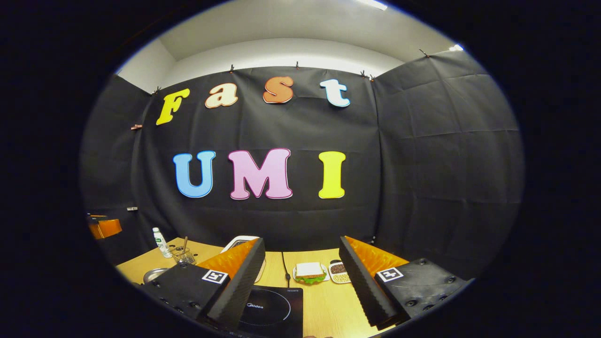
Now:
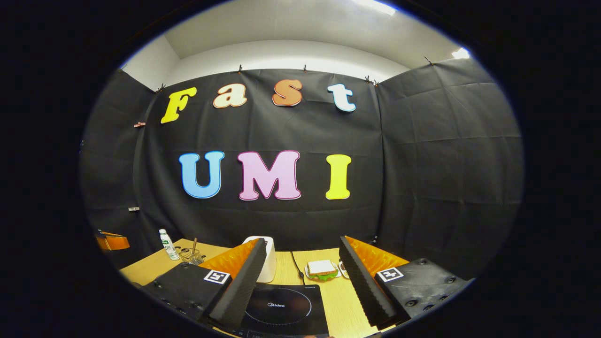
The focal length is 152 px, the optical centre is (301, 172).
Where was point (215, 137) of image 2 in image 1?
[207, 137]
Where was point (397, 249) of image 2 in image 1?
[396, 249]
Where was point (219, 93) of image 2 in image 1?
[211, 93]
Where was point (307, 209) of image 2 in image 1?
[299, 208]
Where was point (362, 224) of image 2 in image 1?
[358, 224]
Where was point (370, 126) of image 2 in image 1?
[365, 122]
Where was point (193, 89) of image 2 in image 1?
[186, 90]
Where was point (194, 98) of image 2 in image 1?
[187, 99]
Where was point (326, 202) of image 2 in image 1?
[319, 201]
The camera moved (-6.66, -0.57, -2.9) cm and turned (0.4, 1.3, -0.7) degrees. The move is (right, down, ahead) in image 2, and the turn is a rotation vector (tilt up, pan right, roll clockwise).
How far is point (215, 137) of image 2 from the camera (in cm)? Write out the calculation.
In image 1: (207, 137)
Lens distortion: too large to triangulate
Depth by eye: about 78.7 cm
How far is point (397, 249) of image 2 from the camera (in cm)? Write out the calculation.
In image 1: (396, 249)
Lens distortion: too large to triangulate
Depth by eye: about 74.4 cm
